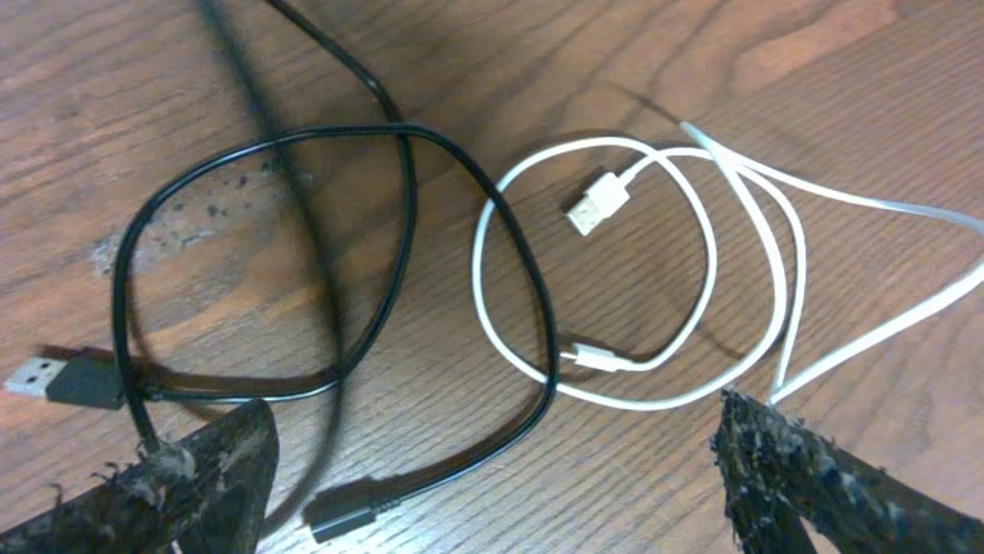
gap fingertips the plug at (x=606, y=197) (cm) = 13.6
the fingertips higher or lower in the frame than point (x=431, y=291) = lower
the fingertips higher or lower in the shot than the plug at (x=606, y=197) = lower
